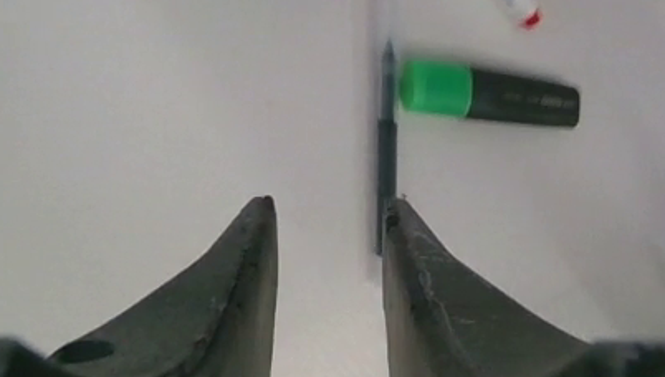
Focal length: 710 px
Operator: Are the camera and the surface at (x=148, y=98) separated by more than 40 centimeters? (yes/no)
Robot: no
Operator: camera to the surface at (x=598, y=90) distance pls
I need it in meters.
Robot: 0.397 meters
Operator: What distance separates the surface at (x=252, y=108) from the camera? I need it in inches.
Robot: 12.7 inches
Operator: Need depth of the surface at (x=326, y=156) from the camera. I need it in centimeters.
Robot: 33.7 centimeters
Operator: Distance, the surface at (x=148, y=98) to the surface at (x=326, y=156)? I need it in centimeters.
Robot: 8.6 centimeters
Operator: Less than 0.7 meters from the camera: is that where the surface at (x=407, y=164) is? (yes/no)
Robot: yes
